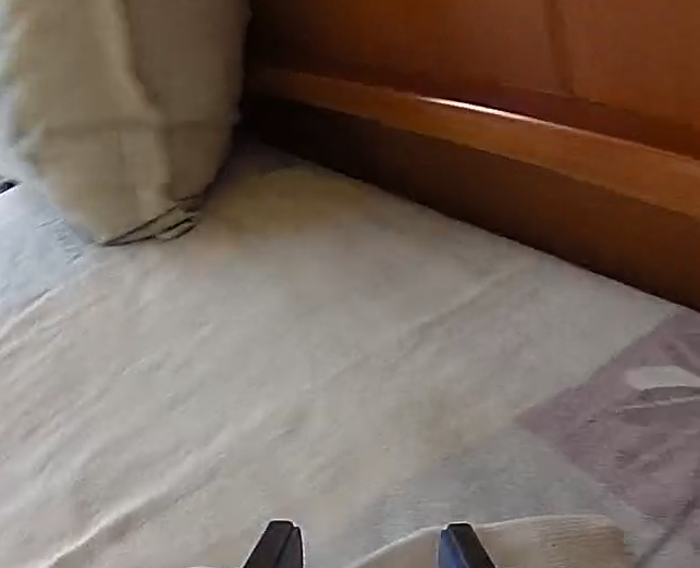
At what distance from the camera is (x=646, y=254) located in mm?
341

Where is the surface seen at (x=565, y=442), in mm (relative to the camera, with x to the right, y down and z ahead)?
(77, 56, 278)

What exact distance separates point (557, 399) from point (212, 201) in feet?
1.194

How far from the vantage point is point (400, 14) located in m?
0.451

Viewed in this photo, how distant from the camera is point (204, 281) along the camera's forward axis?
49.1 cm

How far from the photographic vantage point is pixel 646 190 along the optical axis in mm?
305

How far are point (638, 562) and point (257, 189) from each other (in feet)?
1.399

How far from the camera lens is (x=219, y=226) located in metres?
0.556

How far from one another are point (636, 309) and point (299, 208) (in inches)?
10.45

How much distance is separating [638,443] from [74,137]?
453 millimetres

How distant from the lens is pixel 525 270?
0.388 m

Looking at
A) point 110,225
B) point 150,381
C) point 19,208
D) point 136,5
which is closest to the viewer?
point 150,381

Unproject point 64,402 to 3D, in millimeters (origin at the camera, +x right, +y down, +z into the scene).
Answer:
(-158, 63, 427)

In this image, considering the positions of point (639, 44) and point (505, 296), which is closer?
point (639, 44)

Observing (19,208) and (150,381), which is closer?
(150,381)

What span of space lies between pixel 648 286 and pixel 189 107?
0.350 metres

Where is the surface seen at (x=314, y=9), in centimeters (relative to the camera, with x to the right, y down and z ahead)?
(-2.5, -18.9, 53.7)

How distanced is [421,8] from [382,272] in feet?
0.485

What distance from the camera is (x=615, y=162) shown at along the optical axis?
0.315 metres

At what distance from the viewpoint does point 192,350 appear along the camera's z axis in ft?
1.384

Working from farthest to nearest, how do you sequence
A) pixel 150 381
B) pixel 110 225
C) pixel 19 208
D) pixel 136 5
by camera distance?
pixel 19 208 → pixel 110 225 → pixel 136 5 → pixel 150 381

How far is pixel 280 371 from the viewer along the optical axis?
0.376 metres

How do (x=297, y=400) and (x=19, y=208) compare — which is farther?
(x=19, y=208)
